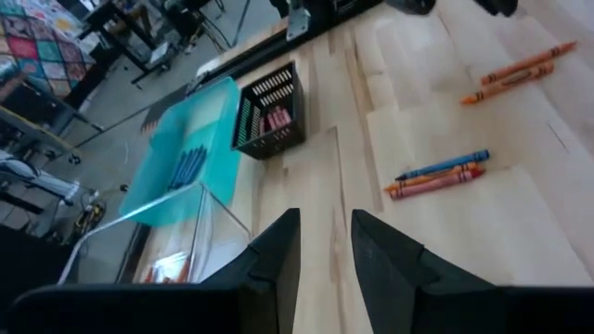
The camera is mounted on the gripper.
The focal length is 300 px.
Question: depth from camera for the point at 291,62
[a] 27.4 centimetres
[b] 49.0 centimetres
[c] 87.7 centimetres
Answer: [b] 49.0 centimetres

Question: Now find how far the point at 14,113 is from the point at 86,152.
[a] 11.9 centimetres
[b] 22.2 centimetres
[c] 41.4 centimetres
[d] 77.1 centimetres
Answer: [d] 77.1 centimetres

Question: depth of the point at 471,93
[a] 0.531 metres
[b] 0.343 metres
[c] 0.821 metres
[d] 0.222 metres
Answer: [b] 0.343 metres

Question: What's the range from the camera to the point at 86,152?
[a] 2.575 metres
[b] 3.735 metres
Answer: [b] 3.735 metres

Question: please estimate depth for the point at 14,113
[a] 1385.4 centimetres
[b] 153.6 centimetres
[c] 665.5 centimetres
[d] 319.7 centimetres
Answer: [d] 319.7 centimetres

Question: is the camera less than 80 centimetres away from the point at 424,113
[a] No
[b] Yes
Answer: [b] Yes

